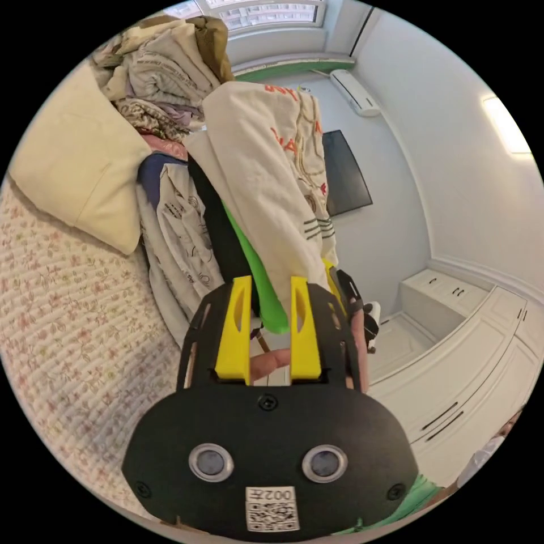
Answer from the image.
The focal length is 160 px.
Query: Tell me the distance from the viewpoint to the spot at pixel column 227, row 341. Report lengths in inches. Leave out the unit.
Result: 3
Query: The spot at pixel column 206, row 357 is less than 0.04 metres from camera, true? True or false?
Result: False.
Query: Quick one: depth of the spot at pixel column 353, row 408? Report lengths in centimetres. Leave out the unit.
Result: 4
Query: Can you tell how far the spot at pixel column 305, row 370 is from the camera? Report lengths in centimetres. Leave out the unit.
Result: 6
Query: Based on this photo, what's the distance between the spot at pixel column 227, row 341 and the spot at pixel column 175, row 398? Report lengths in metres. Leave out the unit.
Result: 0.04
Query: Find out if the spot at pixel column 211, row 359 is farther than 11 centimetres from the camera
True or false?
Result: False.
